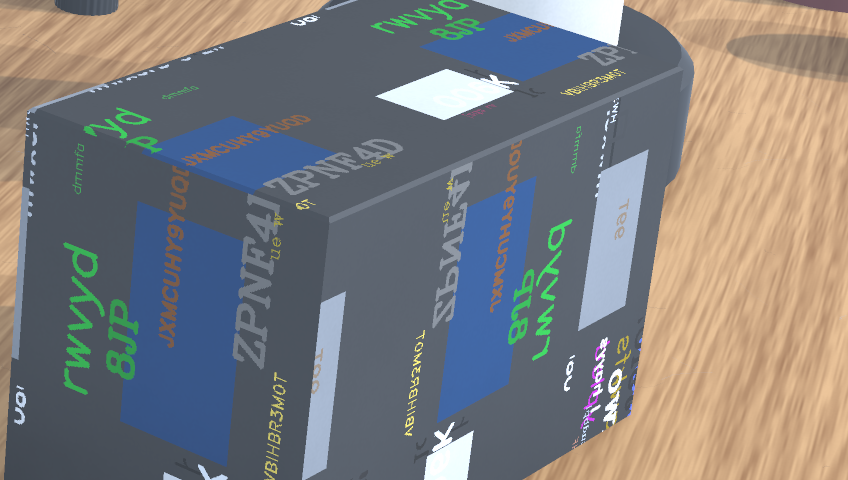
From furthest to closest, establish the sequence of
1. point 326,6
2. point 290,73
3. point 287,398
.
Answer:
point 326,6 > point 290,73 > point 287,398

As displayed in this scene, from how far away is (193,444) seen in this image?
1.842 feet

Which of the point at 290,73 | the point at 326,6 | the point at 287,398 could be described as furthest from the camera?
the point at 326,6

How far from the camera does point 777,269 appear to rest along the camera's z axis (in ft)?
2.462

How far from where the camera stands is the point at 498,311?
1.944 ft

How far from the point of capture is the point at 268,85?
1.932 ft

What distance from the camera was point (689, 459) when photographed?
25.38 inches

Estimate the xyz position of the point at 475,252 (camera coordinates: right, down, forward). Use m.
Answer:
(0.010, 0.002, 0.577)

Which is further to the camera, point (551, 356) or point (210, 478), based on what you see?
point (551, 356)

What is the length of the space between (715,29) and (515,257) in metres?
0.350

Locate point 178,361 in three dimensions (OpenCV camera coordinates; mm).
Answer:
(-46, 23, 558)

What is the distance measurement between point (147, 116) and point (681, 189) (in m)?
0.260

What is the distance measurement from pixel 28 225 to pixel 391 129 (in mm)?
73

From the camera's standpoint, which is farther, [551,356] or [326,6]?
[326,6]

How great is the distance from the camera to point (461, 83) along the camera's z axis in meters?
0.603

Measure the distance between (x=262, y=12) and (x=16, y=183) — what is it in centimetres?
16.5

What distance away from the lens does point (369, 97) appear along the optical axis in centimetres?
58.9

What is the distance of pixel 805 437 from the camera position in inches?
26.04

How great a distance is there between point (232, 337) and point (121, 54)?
0.308 meters

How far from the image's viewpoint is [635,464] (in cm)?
64.0

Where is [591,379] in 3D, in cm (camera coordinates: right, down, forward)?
(3.6, 3.0, 63.8)

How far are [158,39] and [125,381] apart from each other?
0.305m

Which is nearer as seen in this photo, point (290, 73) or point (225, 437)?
point (225, 437)
